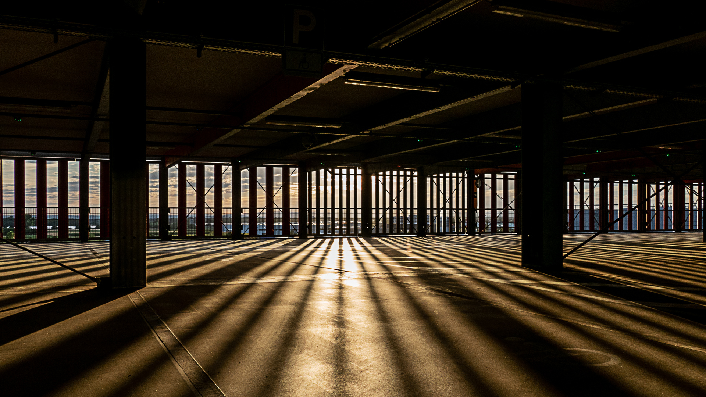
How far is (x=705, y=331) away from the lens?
19.0 feet

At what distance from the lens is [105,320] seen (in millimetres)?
6324

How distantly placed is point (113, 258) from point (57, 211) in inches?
945

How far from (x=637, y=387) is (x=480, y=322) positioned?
239cm

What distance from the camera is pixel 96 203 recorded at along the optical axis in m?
29.7

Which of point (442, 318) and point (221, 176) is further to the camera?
point (221, 176)

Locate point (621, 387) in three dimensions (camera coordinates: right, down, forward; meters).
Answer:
(2.25, 1.58, 3.94)

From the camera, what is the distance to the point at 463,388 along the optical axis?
12.9 ft

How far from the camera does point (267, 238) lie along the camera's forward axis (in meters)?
31.0

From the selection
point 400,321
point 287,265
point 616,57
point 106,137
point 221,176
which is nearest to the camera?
point 400,321

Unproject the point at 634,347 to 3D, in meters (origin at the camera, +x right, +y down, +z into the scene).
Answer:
(3.05, 1.62, 5.09)

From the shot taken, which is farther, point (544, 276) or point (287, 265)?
point (287, 265)

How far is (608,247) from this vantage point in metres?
20.8

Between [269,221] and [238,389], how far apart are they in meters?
30.9

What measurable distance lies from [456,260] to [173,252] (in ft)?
36.3

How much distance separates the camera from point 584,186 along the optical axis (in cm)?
4300

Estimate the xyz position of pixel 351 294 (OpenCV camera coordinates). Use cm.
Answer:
(-2, 173, 841)

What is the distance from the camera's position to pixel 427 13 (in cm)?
757

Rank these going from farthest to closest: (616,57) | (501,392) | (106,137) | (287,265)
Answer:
(106,137) → (287,265) → (616,57) → (501,392)

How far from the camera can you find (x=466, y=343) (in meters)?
5.25

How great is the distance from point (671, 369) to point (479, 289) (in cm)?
464

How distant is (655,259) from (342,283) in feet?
38.0

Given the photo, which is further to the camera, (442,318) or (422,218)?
(422,218)
